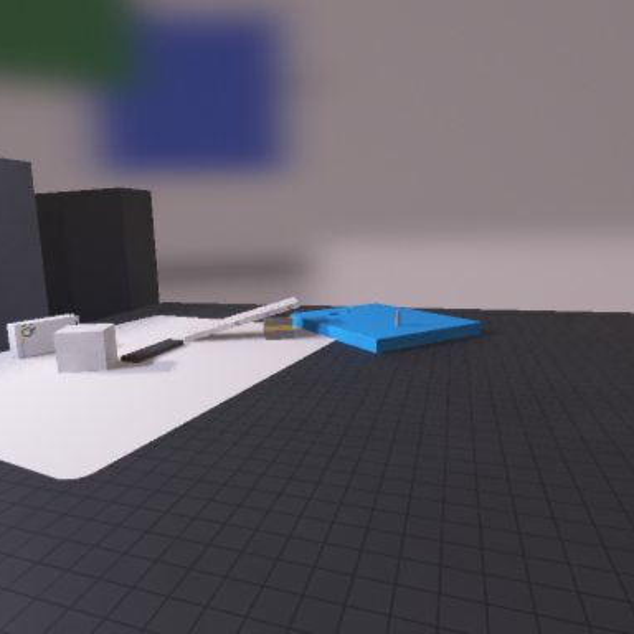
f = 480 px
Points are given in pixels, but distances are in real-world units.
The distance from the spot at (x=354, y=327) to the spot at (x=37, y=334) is 37.7 centimetres.
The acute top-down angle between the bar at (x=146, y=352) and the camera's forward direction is 19°.
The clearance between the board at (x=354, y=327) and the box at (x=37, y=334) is 28.1 centimetres.
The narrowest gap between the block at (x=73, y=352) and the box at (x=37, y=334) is 6.7 centimetres.
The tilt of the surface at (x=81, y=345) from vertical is 0°.
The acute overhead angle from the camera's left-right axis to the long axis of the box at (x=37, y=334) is 55°.
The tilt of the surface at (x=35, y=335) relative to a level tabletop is 90°.
